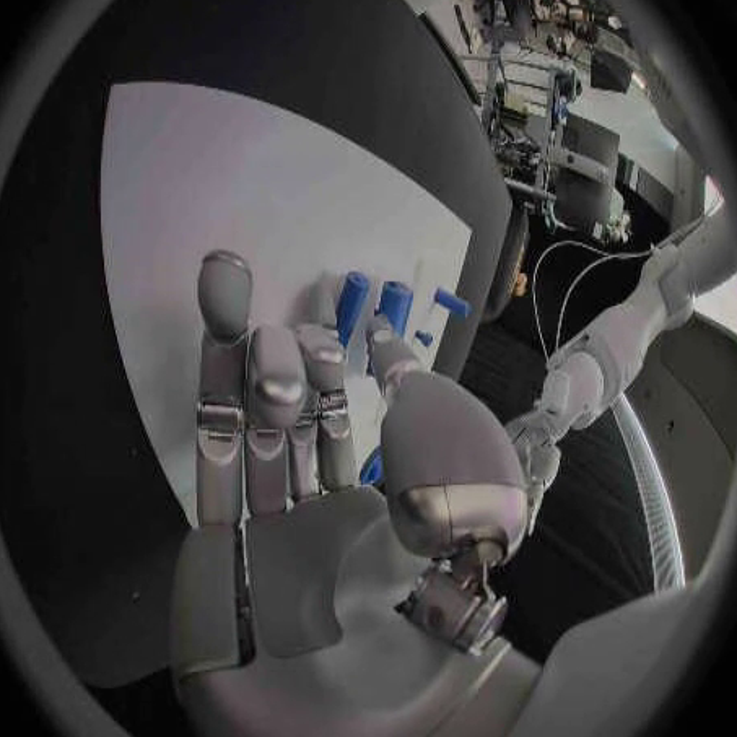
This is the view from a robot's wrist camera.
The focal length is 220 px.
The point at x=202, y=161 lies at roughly 5.5 cm from the camera.
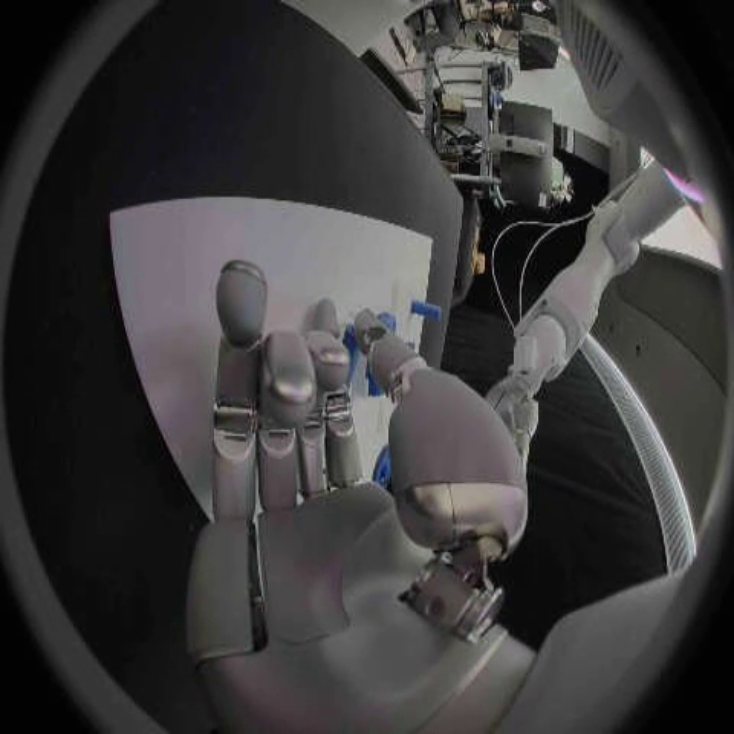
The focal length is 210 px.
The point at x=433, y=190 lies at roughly 29.6 cm from the camera.
